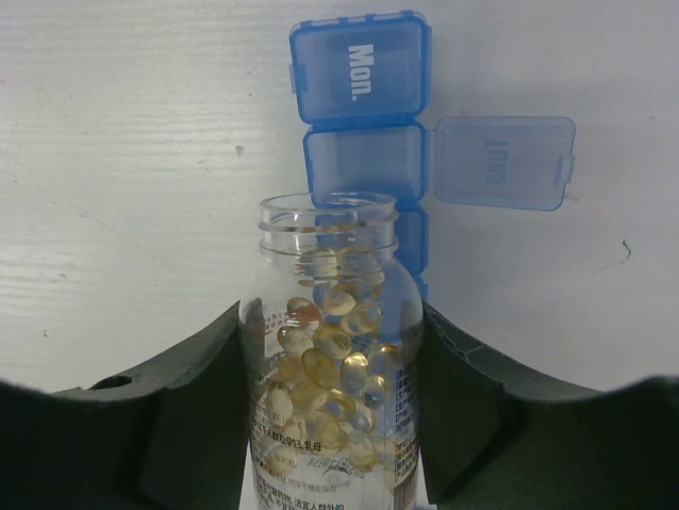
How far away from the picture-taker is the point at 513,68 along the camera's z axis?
0.448 feet

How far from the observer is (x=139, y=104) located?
14.7cm

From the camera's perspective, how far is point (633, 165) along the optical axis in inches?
5.92

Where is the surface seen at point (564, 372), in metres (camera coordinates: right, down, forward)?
(0.110, 0.057, 0.201)

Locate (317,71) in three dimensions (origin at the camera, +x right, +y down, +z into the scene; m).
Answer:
(-0.006, -0.052, 0.119)

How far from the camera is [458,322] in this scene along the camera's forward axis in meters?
0.188

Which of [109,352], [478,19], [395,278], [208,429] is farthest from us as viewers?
[109,352]

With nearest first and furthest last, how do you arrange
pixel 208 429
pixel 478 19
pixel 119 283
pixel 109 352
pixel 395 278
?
pixel 208 429 → pixel 395 278 → pixel 478 19 → pixel 119 283 → pixel 109 352

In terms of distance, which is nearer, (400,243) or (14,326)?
(400,243)

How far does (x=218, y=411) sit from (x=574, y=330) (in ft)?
0.541

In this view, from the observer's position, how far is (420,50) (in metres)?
0.115

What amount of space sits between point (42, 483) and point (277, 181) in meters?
0.127

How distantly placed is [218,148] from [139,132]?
0.096 ft

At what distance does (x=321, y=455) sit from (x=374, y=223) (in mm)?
57

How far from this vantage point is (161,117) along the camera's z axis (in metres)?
0.149

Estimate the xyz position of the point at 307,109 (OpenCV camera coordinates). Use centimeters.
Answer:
(-1.0, -4.4, 12.4)

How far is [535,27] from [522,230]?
2.84 inches

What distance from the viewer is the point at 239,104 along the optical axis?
0.145 metres

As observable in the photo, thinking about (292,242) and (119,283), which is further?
(119,283)

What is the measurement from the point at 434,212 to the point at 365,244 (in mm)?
71

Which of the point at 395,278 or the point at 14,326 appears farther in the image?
the point at 14,326

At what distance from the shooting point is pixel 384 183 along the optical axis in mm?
136

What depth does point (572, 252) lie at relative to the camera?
0.554ft
